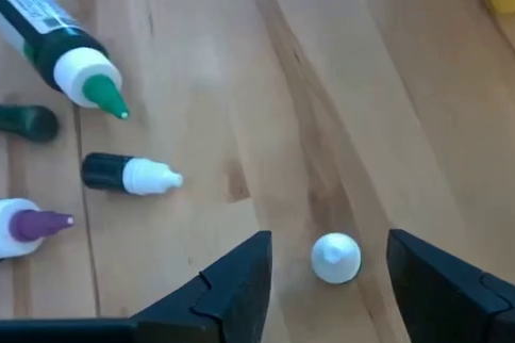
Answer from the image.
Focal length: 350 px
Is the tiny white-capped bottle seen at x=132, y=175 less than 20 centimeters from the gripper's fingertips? Yep
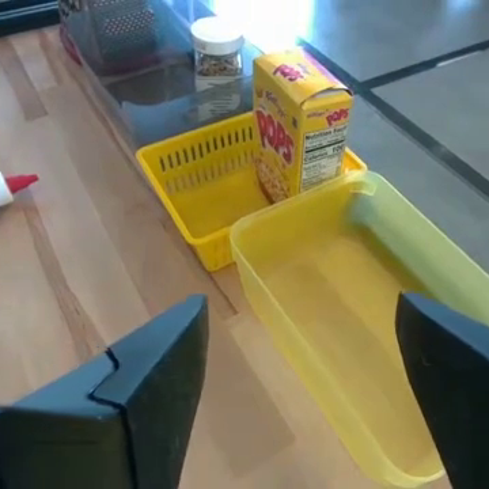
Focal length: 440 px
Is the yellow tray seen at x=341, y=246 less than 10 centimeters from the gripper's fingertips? Nope
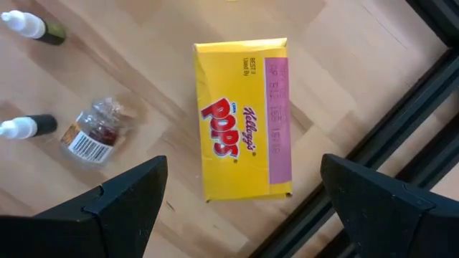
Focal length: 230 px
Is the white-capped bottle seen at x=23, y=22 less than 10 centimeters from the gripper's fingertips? Nope
